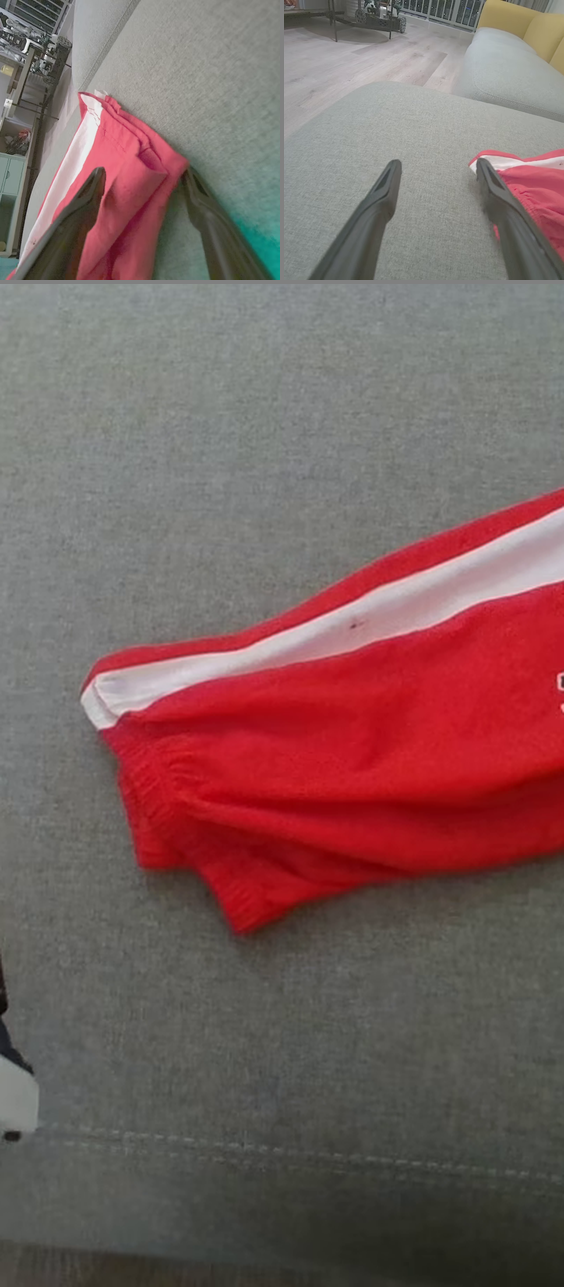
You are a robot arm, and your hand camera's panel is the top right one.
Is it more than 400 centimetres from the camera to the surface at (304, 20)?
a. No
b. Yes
a
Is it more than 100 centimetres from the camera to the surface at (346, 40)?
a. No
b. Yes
b
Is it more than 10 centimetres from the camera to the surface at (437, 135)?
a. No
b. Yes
b
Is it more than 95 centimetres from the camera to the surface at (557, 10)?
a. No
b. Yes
b
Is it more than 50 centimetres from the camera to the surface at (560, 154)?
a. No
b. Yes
a
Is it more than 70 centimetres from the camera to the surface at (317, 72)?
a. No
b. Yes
b
